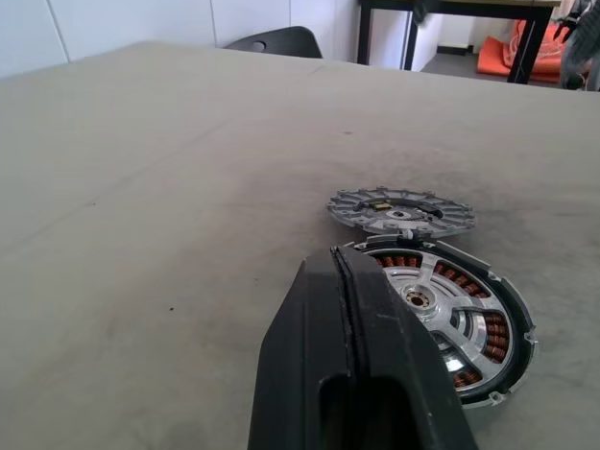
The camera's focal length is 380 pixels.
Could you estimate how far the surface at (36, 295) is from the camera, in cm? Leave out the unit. 19.7
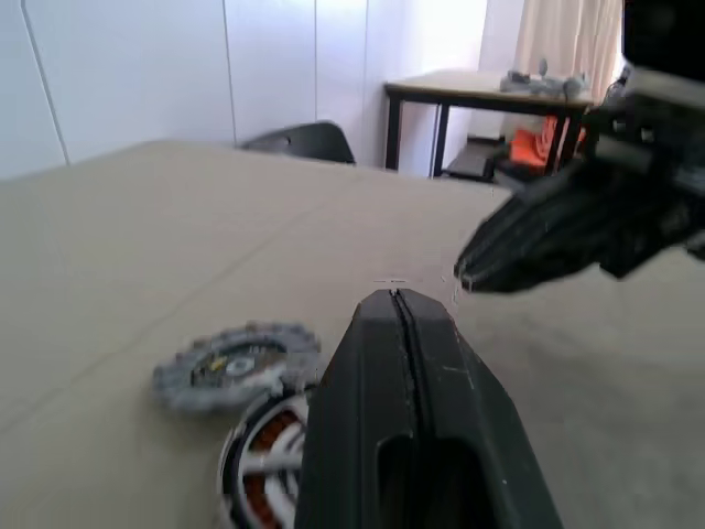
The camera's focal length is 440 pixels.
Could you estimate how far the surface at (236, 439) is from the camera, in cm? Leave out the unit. 18.5
